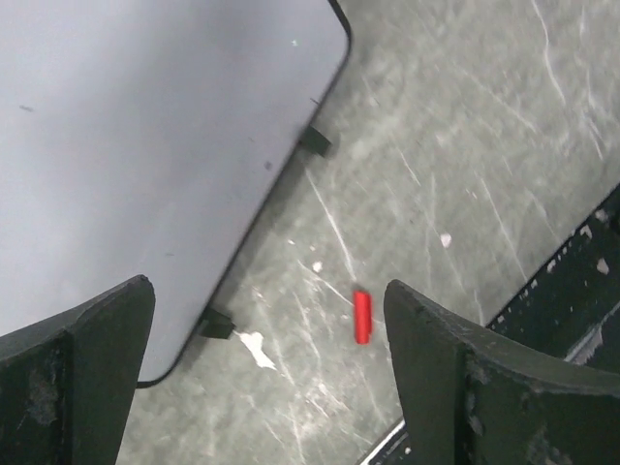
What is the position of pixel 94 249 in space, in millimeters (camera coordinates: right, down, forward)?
(-115, 9, 215)

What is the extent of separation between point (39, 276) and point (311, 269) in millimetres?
195

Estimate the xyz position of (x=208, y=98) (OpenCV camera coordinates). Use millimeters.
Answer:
(-57, -76, 234)

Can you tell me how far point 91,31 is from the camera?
0.173 metres

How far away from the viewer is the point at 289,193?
33.8 cm

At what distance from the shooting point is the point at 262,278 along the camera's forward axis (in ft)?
1.103

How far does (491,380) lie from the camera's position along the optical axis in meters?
0.073

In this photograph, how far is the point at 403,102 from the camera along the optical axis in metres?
0.345

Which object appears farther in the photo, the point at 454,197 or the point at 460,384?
the point at 454,197

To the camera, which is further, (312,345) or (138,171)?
(312,345)

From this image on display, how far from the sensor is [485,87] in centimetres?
35.0

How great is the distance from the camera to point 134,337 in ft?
0.406

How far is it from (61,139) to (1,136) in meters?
0.024

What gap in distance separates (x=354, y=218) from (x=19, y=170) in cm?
23.4

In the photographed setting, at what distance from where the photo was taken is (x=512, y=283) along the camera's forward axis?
349mm

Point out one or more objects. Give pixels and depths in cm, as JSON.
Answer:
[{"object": "red marker cap", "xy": [362, 316], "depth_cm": 33.4}]

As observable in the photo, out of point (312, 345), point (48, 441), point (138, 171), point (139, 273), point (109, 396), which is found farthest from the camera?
point (312, 345)
